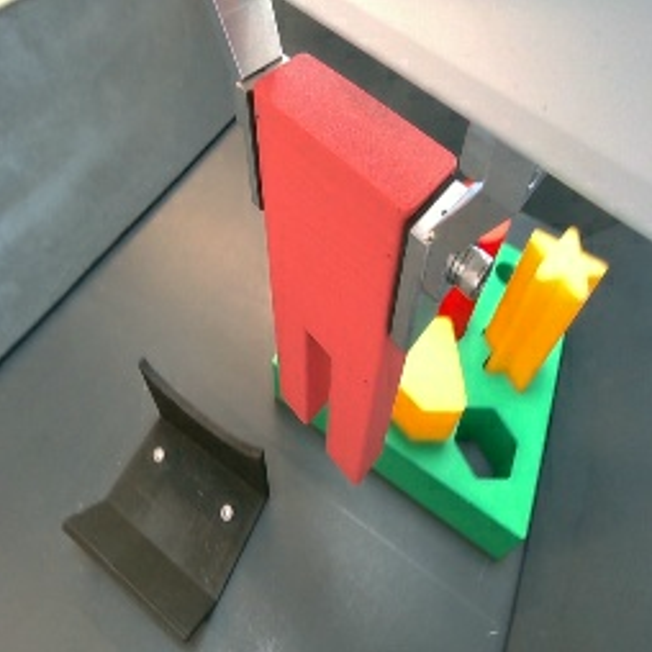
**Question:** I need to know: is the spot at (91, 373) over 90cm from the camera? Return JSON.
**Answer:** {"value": false}

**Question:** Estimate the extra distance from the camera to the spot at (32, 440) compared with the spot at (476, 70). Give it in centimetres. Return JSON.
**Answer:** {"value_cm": 30}

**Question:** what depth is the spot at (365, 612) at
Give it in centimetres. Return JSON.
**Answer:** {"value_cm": 32}

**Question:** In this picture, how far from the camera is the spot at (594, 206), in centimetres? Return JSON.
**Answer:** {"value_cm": 50}

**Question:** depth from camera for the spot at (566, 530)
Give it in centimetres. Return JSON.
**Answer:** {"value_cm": 33}

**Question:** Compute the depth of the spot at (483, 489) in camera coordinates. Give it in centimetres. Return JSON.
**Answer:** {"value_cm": 32}

